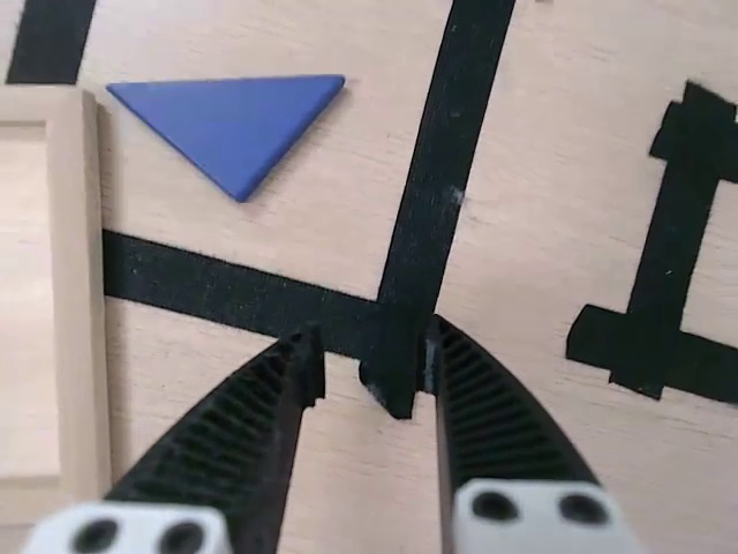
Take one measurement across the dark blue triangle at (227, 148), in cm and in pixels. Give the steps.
True size ≈ 3.3 cm
Edges: (225, 80), (230, 197)
Size in pixels = sqrt((230 - 225)^2 + (197 - 80)^2) = 117 px
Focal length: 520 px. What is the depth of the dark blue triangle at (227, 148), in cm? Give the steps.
Distance from the camera = focal length * true size / size in pixels = 520 * 3.3 / 117 = 14.7 cm
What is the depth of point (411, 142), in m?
0.161
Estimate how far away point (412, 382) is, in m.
0.162
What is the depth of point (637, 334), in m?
0.169
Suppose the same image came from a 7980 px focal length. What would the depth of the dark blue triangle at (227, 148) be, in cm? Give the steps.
Distance from the camera = focal length * true size / size in pixels = 7980 * 3.3 / 117 = 225.1 cm
